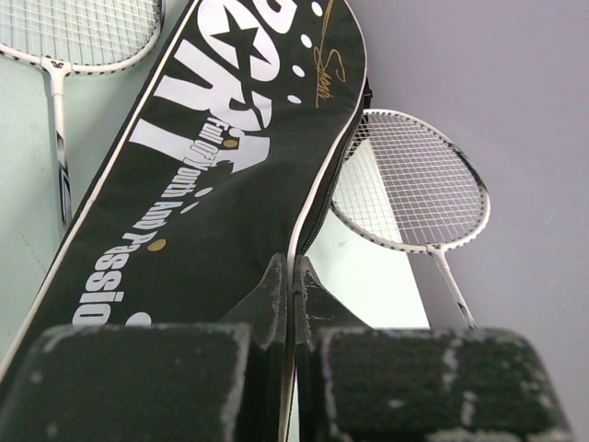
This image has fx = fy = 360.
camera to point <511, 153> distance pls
473mm
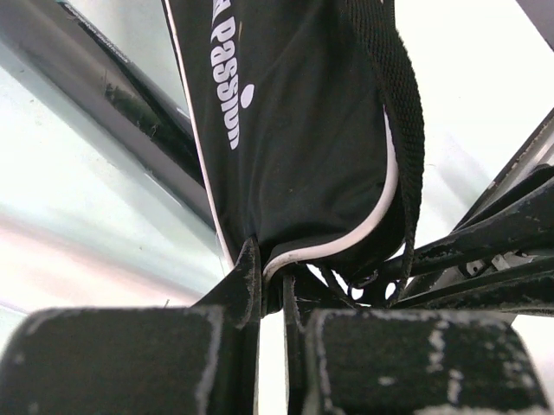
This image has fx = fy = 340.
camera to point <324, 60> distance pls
135mm
